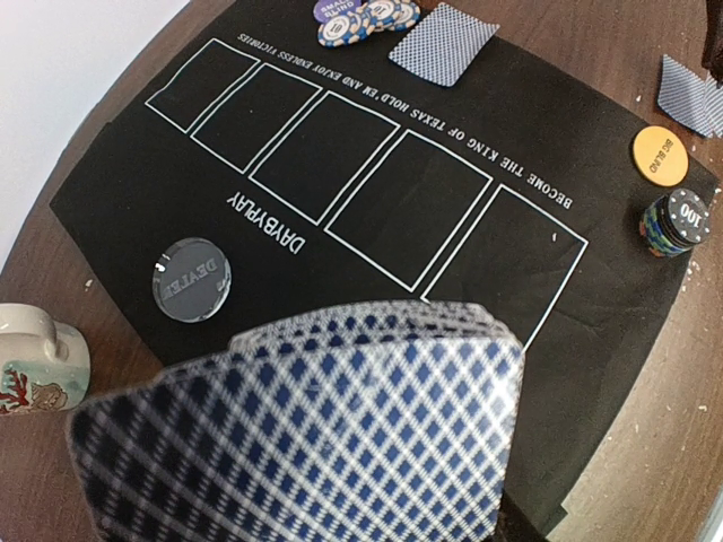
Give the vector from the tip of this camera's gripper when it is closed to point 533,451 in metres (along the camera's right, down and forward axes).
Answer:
(0.093, 0.047, 0.100)

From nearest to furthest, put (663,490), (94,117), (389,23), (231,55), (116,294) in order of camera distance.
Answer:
(663,490) → (116,294) → (389,23) → (231,55) → (94,117)

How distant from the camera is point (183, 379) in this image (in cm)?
4.5

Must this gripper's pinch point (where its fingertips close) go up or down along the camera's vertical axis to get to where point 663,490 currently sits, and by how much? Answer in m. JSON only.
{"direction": "down", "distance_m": 0.089}

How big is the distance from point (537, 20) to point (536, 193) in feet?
0.647

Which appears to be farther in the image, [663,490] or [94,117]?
[94,117]

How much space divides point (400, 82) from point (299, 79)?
85 millimetres

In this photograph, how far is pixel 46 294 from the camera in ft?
0.911

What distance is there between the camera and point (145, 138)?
28.4 centimetres

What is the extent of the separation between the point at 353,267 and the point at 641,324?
0.639 feet

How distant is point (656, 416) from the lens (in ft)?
0.628

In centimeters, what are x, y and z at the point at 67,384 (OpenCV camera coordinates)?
(-23.8, 8.0, 22.3)

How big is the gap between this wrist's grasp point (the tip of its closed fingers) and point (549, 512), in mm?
160

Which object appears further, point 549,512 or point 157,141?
point 157,141

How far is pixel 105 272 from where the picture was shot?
26.0cm

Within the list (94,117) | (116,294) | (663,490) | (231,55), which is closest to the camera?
(663,490)

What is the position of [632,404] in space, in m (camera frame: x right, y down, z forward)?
(0.167, 0.079, 0.196)

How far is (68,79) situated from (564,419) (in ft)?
1.823

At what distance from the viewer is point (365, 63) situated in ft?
0.918

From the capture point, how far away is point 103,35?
29.4 cm

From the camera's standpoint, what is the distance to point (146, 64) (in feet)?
1.096

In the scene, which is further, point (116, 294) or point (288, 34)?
point (288, 34)

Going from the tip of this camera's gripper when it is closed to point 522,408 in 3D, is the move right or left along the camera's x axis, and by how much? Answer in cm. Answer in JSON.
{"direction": "right", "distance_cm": 8.7}

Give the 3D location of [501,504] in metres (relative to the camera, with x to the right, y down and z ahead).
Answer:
(0.026, 0.046, 0.066)

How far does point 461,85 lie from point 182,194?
0.768 ft

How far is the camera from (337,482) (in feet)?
0.174

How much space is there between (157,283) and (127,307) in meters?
0.041
